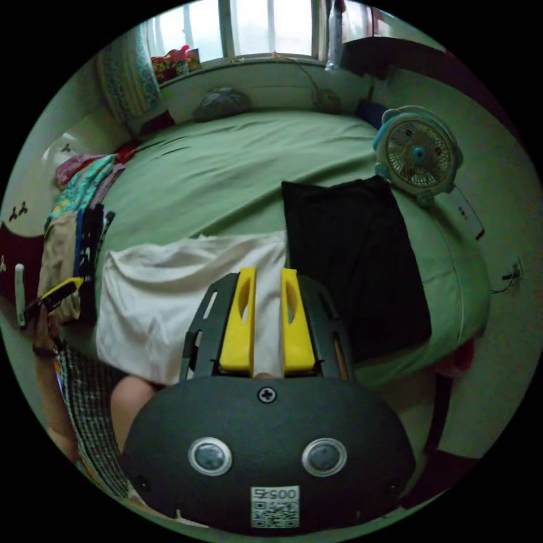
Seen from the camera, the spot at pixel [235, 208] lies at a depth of 14.1 in.
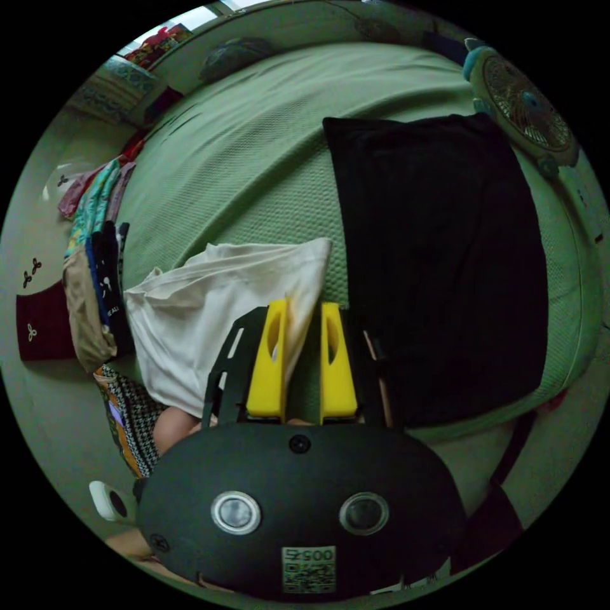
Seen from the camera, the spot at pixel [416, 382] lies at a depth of 6.5 in.
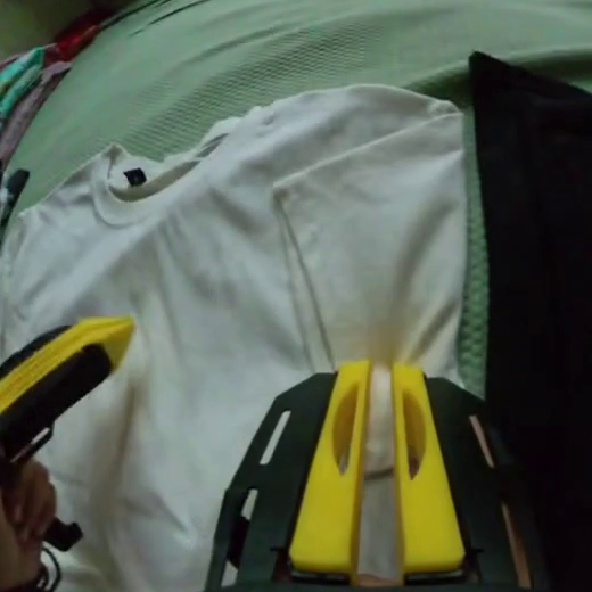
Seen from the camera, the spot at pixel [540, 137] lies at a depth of 6.9 in.
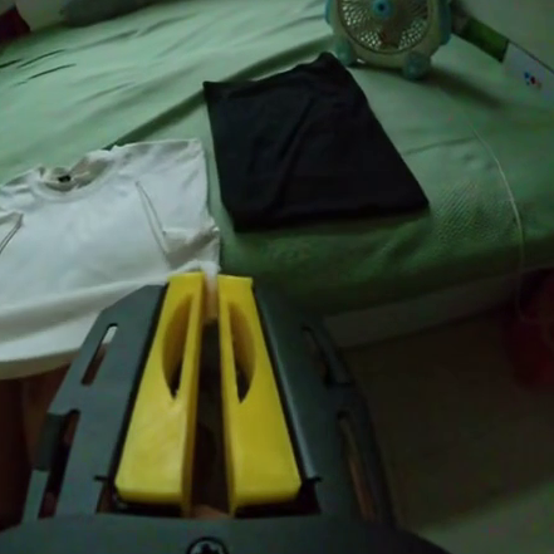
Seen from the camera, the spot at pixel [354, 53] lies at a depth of 31.7 in.
